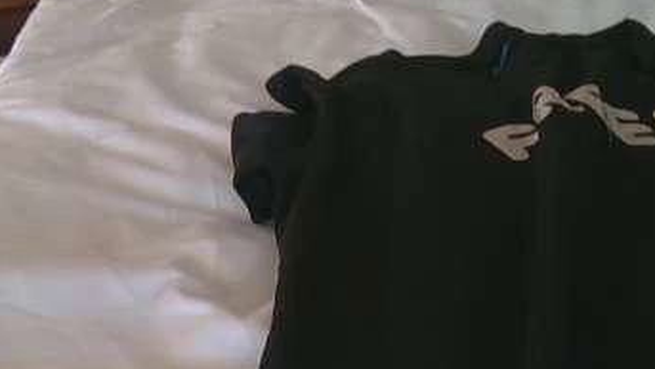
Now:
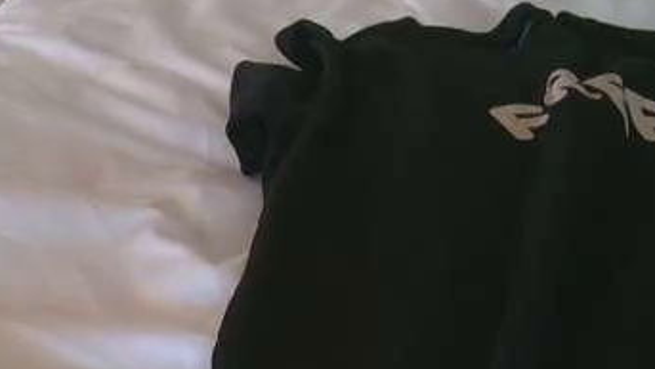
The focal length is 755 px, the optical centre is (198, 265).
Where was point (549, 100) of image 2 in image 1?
[537, 117]
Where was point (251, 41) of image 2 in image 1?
[242, 89]
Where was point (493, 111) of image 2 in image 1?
[486, 135]
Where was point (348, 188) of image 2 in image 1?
[358, 228]
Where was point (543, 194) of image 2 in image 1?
[546, 212]
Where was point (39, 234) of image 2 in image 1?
[68, 306]
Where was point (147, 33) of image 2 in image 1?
[141, 93]
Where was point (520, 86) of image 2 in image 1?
[510, 106]
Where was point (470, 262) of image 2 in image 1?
[487, 288]
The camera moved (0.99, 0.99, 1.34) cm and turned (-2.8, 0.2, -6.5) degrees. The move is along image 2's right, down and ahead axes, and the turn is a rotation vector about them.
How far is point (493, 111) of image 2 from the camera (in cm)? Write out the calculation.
Same point in image 1: (486, 135)
Lens distortion: small
Corrected for the turn = (486, 135) rotated by (2.8, -0.2, 6.5) degrees = (501, 131)
Disparity in y = 131 - 111 = 20 px
Pixels from centre = 131 - 265 = -134 px
Depth = (focal length * move down - pixels from centre * move ahead) / disparity = (755 * 0.99 - (-134) * 1.34) / 20 = (747.45 - (-179.56)) / 20 = 927.01 / 20 = 46.4 cm
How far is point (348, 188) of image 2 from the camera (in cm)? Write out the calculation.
Same point in image 1: (358, 228)
Lens distortion: small
Corrected for the turn = (358, 228) rotated by (2.8, -0.2, 6.5) degrees = (361, 209)
Disparity in y = 209 - 188 = 21 px
Pixels from centre = 209 - 265 = -56 px
Depth = (focal length * move down - pixels from centre * move ahead) / disparity = (755 * 0.99 - (-56) * 1.34) / 21 = (747.45 - (-75.04)) / 21 = 822.49 / 21 = 39.2 cm
